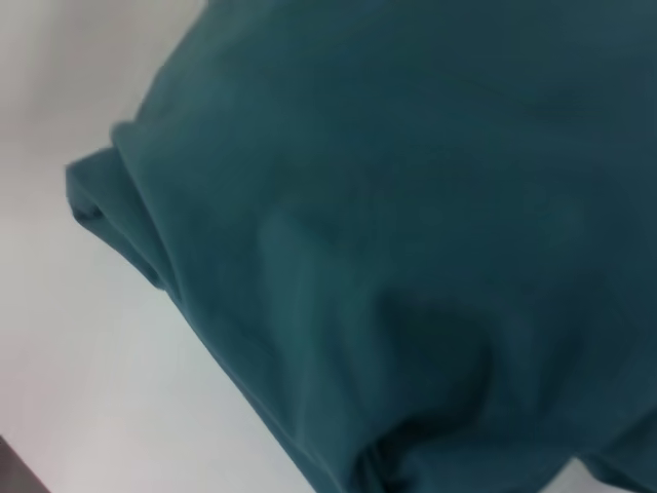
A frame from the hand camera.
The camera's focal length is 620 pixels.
The spot at pixel (x=16, y=385) sits 0.35 m from the camera.
In the real scene, the spot at pixel (x=270, y=478) and the spot at pixel (x=129, y=292) are separated by 0.12 m, point to point.
As the crow flies, the spot at pixel (x=70, y=308) to the spot at pixel (x=72, y=367) is 0.03 m.
The z-distance from the camera to the spot at pixel (x=119, y=54) is 0.35 m.
Between the spot at pixel (x=72, y=367) and the spot at pixel (x=270, y=478), the one that lies farther from the camera is the spot at pixel (x=72, y=367).
The camera is separated from the spot at pixel (x=125, y=315) by 0.33 m.
